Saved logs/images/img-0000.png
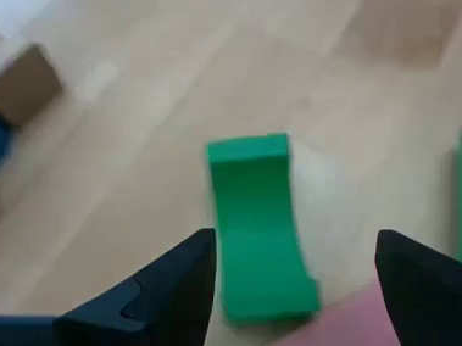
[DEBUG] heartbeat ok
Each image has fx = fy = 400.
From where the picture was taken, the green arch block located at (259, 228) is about 0.14m away.
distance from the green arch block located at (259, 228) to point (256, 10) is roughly 0.12m
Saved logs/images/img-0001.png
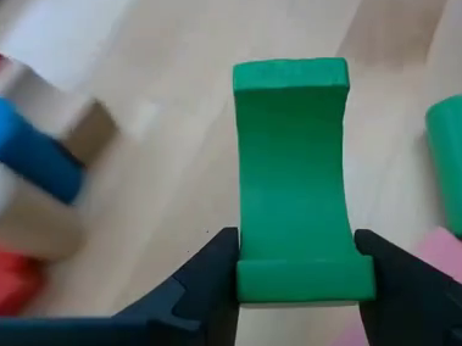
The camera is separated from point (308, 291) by 0.08m.
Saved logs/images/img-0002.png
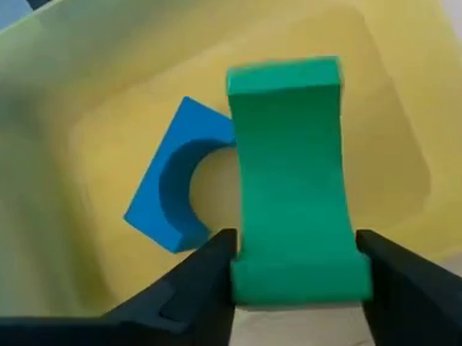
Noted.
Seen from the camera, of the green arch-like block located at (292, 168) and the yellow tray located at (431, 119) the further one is the yellow tray.
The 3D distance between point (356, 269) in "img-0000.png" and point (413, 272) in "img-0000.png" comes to 0.07m.
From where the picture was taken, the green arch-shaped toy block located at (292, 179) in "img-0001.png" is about 0.10m away.
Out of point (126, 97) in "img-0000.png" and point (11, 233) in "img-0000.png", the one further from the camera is point (126, 97) in "img-0000.png".
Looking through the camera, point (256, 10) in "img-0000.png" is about 0.20m away.
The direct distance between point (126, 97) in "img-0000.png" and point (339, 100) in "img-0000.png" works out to 0.10m.
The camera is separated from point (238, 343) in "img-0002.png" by 0.18m.
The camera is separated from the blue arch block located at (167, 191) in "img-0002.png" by 0.17m.
